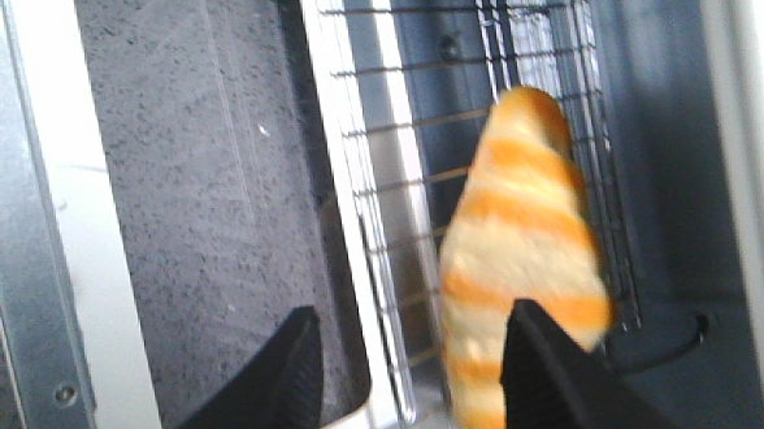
Q1. Does the bread at column 517, row 238 lie on the left-hand or right-hand side of the gripper?
A1. It's right for the bread at column 517, row 238.

Q2. Along the gripper's pointing direction, would the bread at column 517, row 238 lie beyond a 300 mm advance? Write 1 for yes and 0 for no.
A2. 0

